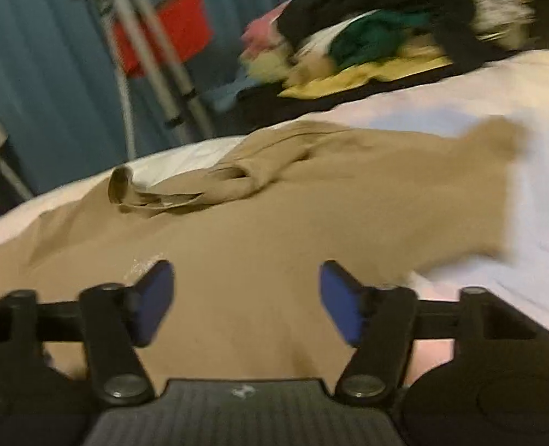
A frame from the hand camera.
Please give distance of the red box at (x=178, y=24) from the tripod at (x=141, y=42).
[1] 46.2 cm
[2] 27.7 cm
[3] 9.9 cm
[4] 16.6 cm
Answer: 4
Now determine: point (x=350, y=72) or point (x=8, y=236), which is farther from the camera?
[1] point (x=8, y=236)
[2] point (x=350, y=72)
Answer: 2
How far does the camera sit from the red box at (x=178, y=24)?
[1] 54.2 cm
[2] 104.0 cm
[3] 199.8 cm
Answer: 2
